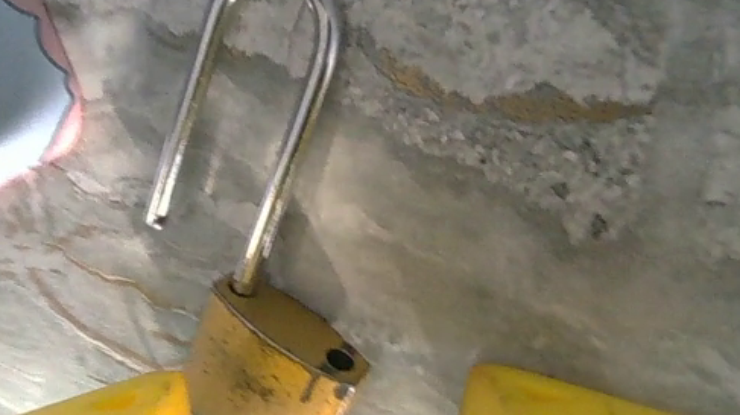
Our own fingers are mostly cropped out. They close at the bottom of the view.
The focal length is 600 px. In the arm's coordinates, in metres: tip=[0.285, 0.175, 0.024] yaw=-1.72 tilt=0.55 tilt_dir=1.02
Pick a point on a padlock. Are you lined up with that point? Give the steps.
Padlock: at (275, 377)
Where the gripper would land: (332, 397)
Offset right in the image ≈ -0.007 m
Offset up in the image ≈ 0.004 m
Image right, in the arm's axes = (cos(yaw), sin(yaw)) = (cos(-1.72), sin(-1.72)) = (-0.149, -0.989)
Image up, in the arm's axes = (-sin(yaw), cos(yaw)) = (0.989, -0.149)
Move = offset right × image right + offset up × image up = -0.007 × (-0.149, -0.989) + 0.004 × (0.989, -0.149) = (0.005, 0.006) m
Target = tip + move = (0.285, 0.175) + (0.005, 0.006) = (0.290, 0.181) m
Distance to move = √(0.005² + 0.006²) = 0.008 m
Lined up (within 0.02 m)? 0.008 < 0.02, so yes
